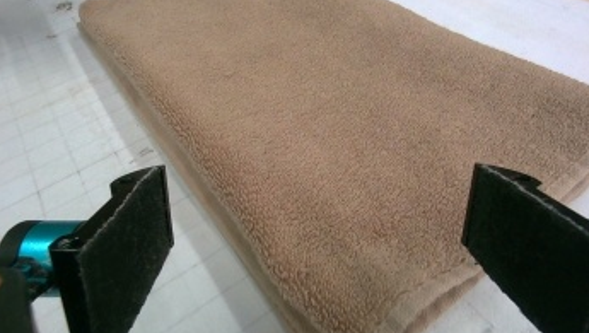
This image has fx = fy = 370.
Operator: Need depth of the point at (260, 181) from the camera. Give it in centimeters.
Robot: Around 16.5 cm.
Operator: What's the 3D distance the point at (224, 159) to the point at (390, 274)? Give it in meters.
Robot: Looks like 0.088 m.
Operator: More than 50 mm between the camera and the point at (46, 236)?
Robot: Yep.
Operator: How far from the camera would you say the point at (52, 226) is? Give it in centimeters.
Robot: Somewhere near 7.4 cm.
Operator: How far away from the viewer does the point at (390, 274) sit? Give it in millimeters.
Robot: 138 mm from the camera.
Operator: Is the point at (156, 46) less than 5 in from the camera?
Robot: Nope.
